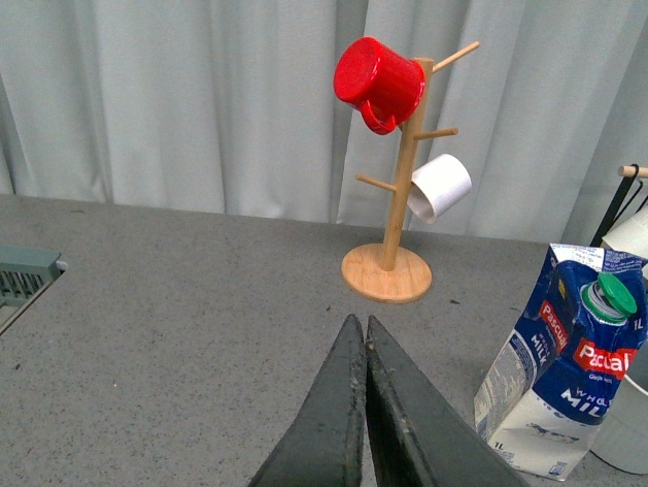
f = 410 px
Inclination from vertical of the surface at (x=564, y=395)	1 deg
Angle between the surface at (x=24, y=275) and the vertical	13 deg
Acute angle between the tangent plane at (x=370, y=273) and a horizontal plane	2 deg
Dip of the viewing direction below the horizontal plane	32 deg
